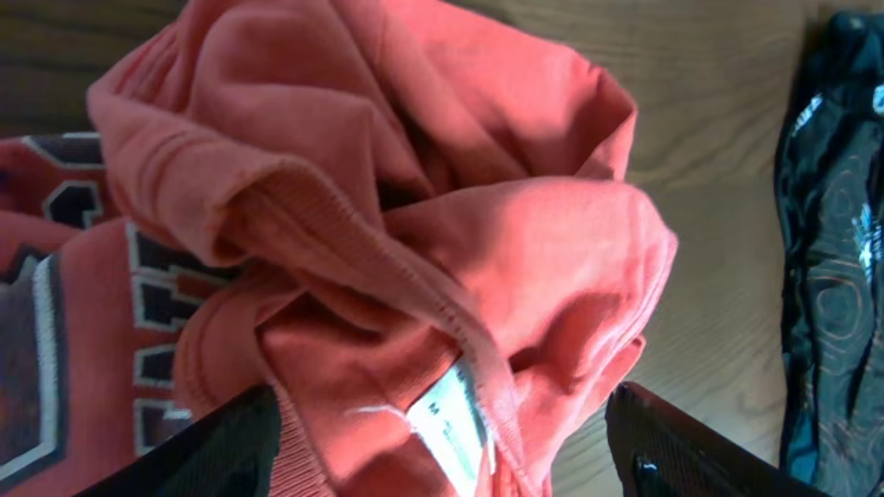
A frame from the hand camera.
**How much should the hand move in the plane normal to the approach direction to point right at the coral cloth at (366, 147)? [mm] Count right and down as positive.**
(-18, -47)

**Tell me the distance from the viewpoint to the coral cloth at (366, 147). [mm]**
106

